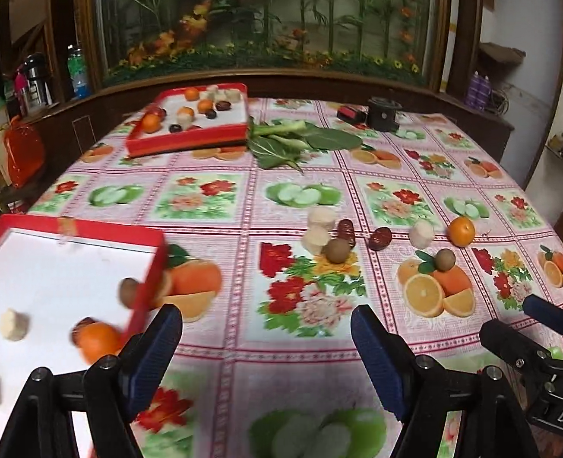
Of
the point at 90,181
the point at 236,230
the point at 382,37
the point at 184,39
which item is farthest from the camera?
the point at 382,37

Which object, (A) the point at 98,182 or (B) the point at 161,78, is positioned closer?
(A) the point at 98,182

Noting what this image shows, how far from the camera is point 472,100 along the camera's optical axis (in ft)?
3.444

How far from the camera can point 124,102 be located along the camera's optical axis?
104.7 cm

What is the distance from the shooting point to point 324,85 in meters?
1.085

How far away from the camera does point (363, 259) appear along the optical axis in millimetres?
233

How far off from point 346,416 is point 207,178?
0.293 metres

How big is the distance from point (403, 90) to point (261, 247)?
1277mm

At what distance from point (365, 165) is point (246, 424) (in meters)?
0.343

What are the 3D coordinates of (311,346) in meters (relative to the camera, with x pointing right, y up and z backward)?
(0.021, -0.081, -0.171)

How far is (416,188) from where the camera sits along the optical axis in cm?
33.4

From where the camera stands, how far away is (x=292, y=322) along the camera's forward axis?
0.604 feet

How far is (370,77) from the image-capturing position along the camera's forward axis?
1107mm

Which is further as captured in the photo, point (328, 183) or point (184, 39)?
point (184, 39)

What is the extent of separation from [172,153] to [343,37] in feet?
3.817

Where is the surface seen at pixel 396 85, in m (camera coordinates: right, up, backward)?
(0.575, 0.705, -1.091)

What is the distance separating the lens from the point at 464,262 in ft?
0.772

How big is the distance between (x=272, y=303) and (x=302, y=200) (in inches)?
5.22

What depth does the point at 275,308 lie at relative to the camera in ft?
0.632

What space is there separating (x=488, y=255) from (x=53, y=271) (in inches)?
18.50

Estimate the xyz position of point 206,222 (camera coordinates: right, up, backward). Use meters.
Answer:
(-0.075, 0.006, -0.260)

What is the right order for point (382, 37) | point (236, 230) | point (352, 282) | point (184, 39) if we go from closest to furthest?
point (352, 282)
point (236, 230)
point (184, 39)
point (382, 37)

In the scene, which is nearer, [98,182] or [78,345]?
[78,345]
